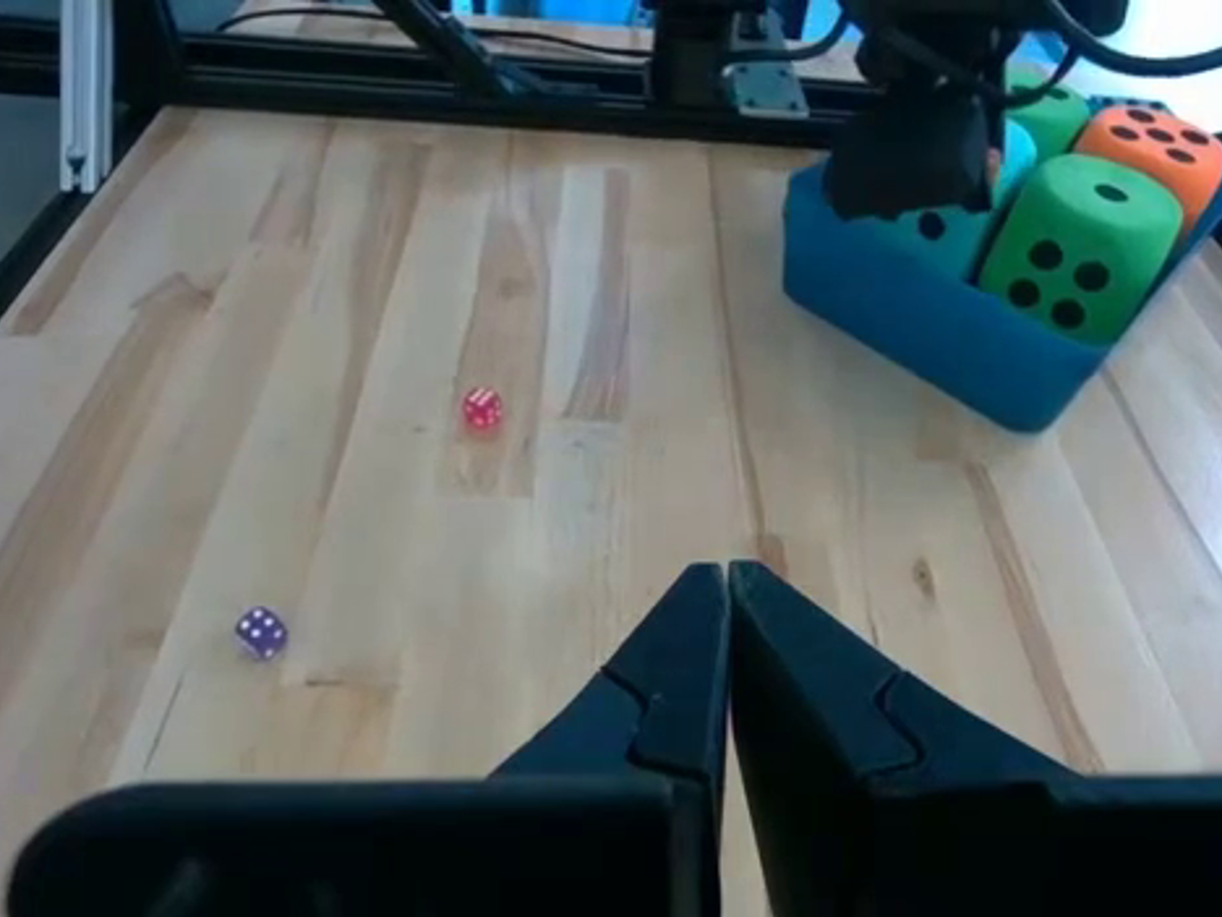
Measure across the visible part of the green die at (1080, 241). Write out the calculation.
Actual size ≈ 7.9 cm
Edges: (1015, 206), (1155, 281)
Apparent size = √((1155 − 1015)² + (281 − 206)²) = 159 px
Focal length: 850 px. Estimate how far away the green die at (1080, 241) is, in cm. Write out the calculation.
Depth = focal length × actual size / apparent size = 850 × 7.9 / 159 = 42.2 cm
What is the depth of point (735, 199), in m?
0.559
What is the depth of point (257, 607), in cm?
33.0
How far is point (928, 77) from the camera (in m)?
0.360
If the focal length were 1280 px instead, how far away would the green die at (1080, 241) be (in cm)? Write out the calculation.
Depth = focal length × actual size / apparent size = 1280 × 7.9 / 159 = 63.6 cm
